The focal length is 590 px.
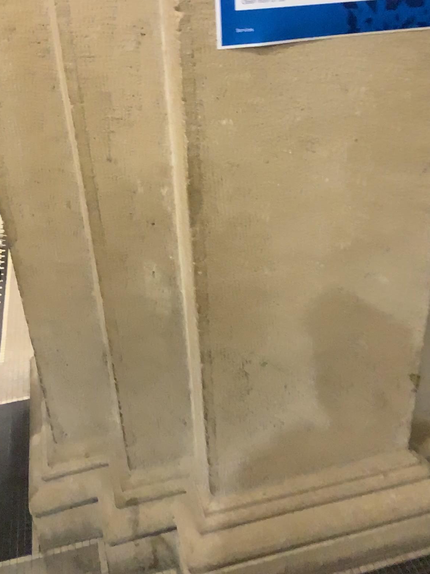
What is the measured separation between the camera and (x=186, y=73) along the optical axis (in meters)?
0.99

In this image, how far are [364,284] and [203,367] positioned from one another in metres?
0.39

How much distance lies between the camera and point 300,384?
1.36 m

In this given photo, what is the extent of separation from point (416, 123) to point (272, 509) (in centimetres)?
97

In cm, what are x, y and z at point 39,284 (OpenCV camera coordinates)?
(-41, -1, 138)

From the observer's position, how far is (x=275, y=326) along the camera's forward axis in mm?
1265

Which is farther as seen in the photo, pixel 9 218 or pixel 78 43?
pixel 9 218

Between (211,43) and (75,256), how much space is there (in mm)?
627

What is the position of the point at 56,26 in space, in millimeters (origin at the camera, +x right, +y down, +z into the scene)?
(-280, -460, 1041)

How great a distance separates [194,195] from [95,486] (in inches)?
36.9

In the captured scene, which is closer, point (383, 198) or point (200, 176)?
point (200, 176)

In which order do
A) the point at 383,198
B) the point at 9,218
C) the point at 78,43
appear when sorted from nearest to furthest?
the point at 78,43
the point at 383,198
the point at 9,218

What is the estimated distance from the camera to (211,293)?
1.18 m

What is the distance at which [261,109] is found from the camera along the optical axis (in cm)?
104

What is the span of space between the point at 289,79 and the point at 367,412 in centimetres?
84

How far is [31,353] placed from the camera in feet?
6.63

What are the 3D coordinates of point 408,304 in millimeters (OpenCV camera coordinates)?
(435, 38, 1330)

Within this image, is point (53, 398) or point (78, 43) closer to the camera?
point (78, 43)

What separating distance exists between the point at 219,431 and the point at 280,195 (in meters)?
0.57

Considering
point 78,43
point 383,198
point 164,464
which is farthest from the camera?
point 164,464

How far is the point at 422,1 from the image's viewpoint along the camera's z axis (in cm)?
102

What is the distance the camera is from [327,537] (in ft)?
4.95

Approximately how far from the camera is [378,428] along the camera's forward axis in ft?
4.93
